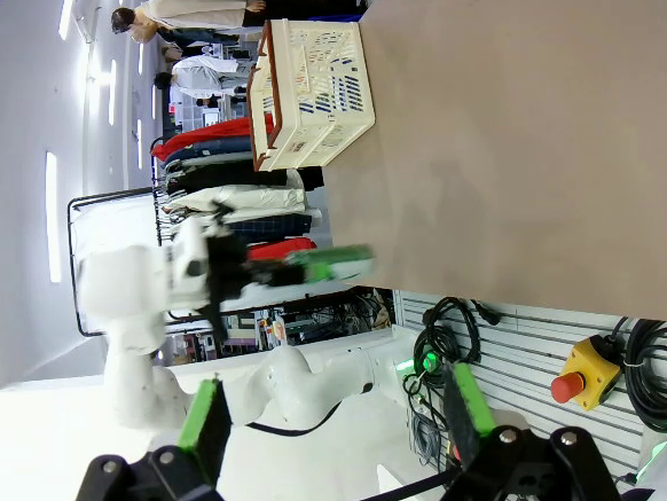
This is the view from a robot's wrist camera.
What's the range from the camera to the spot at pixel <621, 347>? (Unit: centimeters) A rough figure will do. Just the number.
46
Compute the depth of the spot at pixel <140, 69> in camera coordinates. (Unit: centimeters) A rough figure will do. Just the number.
655
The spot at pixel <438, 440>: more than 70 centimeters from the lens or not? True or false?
True.
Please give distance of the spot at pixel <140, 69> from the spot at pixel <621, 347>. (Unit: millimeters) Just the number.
8089
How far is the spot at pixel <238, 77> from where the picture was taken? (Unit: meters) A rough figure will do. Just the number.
4.53
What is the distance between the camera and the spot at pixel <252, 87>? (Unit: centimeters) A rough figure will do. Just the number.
109
